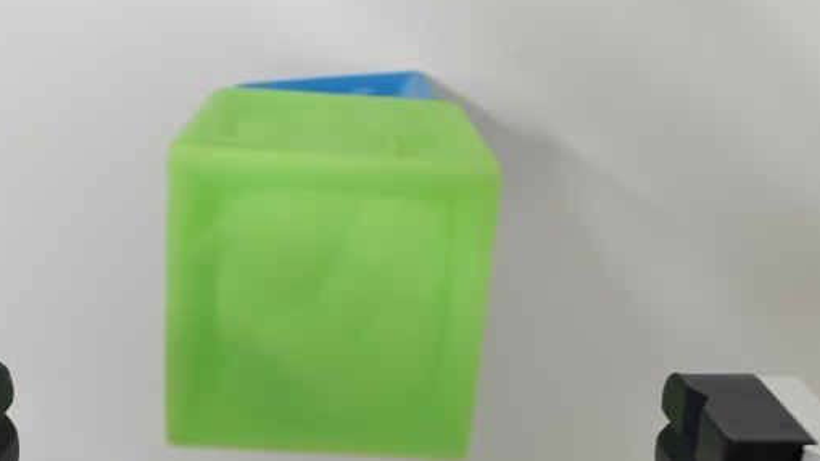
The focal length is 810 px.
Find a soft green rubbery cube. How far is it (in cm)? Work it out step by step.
Location: (332, 218)
Edges: (169, 264), (489, 281)
Span in the image = √((489 − 169)² + (281 − 264)²) = 320 px
True span ≈ 5.4 cm
Depth = focal length × true span / span in the image = 810 × 5.4 / 320 = 13.7 cm
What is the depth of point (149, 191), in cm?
22.9
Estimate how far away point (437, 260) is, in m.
0.135
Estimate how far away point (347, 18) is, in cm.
21.6
